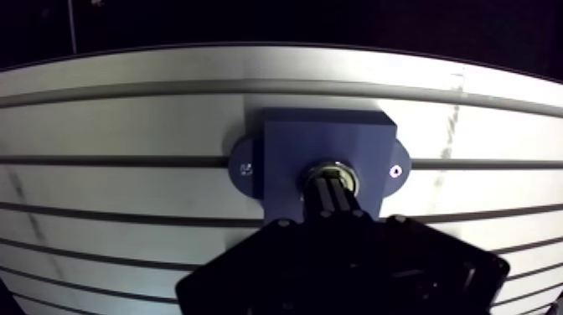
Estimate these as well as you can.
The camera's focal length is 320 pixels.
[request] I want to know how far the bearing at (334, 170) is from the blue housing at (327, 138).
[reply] 18 mm.
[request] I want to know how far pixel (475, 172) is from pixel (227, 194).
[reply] 189 mm.
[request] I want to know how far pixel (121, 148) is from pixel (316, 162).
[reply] 130 mm.
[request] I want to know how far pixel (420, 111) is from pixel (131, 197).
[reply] 210 mm.
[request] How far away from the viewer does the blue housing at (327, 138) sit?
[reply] 174 mm.
